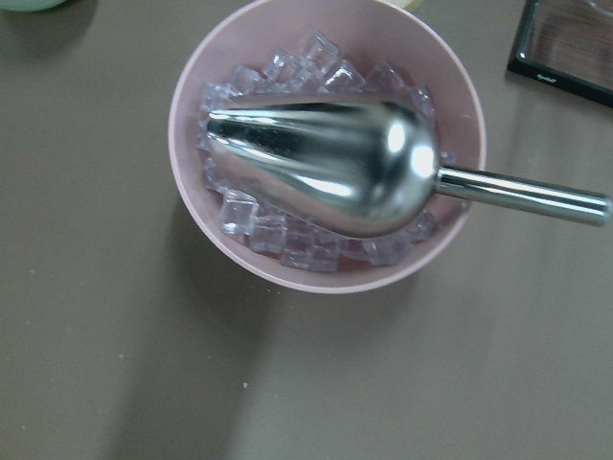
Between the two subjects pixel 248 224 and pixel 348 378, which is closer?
pixel 248 224

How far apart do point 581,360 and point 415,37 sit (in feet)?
0.926

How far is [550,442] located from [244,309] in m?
0.260

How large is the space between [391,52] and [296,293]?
19.5 centimetres

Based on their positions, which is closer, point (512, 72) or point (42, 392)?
point (42, 392)

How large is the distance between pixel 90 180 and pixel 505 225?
1.128 ft

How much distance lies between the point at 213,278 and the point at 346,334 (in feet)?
0.377

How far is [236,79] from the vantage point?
309 mm

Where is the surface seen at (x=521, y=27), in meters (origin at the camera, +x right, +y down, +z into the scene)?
(0.190, -0.179, 0.392)

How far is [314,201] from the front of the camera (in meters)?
0.272

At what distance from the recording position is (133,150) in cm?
36.7

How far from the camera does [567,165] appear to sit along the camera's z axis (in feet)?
1.243

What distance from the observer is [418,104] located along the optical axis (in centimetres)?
31.3

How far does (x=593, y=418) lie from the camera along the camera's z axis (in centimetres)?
34.7

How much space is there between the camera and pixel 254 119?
0.890 ft

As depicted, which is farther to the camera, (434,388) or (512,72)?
(512,72)

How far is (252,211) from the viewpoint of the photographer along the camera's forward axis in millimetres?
301

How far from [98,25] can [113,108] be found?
0.257 ft

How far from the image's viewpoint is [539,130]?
38.3 centimetres

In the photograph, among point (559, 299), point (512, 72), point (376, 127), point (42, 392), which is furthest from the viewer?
point (512, 72)

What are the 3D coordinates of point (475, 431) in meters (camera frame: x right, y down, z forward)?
(0.130, 0.157, 0.343)

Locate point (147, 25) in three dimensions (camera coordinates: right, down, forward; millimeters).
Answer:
(-139, -176, 384)

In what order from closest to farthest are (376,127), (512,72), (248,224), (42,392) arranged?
(376,127) → (248,224) → (42,392) → (512,72)
